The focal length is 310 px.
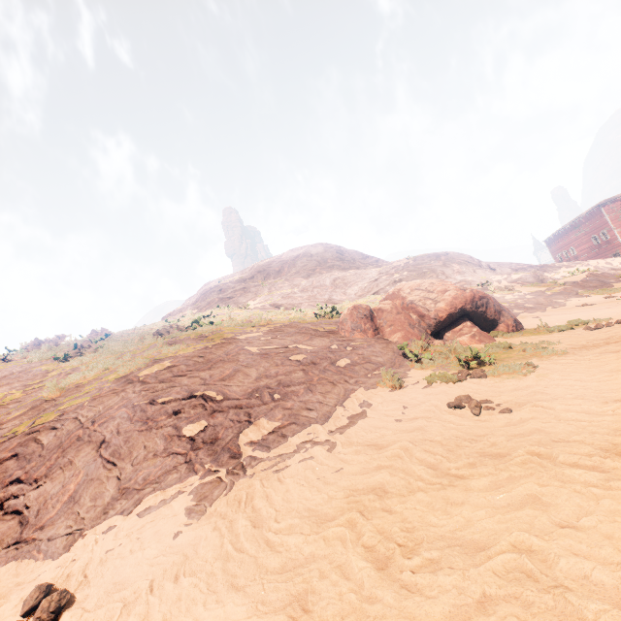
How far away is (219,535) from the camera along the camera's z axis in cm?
319

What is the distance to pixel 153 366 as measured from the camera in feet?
24.3

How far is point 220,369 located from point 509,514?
19.5 feet

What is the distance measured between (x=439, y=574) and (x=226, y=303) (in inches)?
1295

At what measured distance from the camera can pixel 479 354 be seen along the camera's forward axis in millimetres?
6918

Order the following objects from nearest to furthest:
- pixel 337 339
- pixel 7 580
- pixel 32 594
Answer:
pixel 32 594
pixel 7 580
pixel 337 339

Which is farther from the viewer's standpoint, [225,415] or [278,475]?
[225,415]

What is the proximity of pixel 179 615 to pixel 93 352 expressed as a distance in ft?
35.4

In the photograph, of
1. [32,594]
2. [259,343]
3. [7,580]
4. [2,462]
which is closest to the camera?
[32,594]

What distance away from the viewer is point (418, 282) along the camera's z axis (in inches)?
441

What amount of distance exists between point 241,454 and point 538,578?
371cm

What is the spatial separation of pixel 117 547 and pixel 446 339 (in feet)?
28.4

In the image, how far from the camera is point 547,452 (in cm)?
309

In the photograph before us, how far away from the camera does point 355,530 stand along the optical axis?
2.83 m

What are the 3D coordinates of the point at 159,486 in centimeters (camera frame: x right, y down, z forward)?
(-207, 242, 427)

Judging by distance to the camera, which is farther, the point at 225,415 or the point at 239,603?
the point at 225,415

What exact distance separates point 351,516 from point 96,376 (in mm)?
7249

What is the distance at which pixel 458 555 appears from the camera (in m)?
2.20

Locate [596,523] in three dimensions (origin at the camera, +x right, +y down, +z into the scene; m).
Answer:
(1.88, 1.40, 2.04)

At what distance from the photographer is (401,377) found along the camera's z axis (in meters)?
6.32

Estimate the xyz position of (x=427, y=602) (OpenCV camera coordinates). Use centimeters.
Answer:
(72, 179, 190)

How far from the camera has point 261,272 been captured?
145 feet
